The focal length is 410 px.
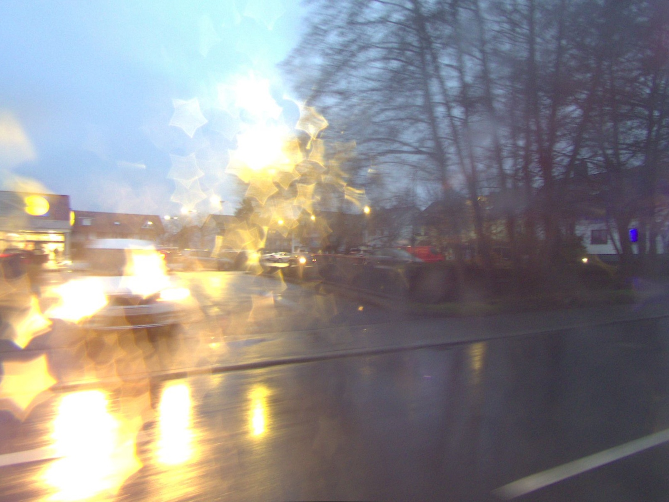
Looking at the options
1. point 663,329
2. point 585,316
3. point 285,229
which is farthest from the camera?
point 285,229

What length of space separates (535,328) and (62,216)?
4330cm

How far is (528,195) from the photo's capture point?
15098 millimetres

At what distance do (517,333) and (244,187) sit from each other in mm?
11676

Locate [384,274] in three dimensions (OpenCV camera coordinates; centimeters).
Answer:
(139, 62, 1139)

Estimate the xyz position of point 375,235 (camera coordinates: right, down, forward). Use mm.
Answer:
(1967, -724, 19781)

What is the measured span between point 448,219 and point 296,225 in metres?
6.49

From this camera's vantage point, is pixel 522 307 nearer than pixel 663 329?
No

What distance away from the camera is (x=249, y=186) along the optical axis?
54.5 feet

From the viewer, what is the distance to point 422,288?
17.7 meters

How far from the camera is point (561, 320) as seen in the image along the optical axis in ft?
31.1

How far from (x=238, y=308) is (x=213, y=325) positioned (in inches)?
67.3

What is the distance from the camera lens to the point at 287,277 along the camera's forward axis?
1733 centimetres

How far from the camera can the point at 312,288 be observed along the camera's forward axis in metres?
14.1

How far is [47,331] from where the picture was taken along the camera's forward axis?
670cm

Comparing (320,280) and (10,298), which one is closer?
(10,298)

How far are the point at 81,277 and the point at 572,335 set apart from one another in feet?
29.0

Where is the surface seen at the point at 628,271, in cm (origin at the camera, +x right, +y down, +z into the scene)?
(1530, 104, 2148)

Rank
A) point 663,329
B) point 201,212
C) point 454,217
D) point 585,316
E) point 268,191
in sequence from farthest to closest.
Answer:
point 201,212 → point 268,191 → point 454,217 → point 585,316 → point 663,329

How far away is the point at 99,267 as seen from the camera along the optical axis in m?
6.88

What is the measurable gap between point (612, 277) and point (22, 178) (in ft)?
87.6

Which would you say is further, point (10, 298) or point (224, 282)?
point (224, 282)

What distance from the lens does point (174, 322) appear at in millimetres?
7321
